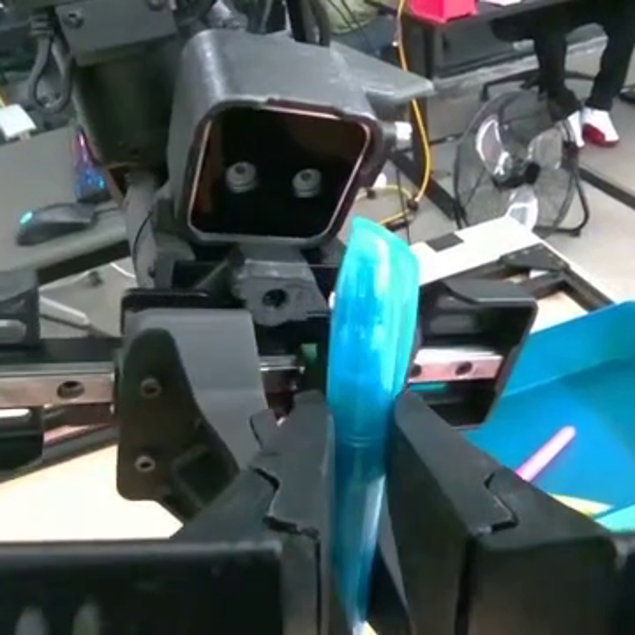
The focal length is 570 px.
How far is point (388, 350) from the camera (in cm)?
9.6
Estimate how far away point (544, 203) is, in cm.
215.1
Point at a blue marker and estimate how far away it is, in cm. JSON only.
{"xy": [376, 284], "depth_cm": 9.3}
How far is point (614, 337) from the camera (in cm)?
56.7
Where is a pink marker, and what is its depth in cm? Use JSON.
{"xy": [545, 455], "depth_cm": 50.1}
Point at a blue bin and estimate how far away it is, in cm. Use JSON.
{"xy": [616, 376], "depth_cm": 56.4}
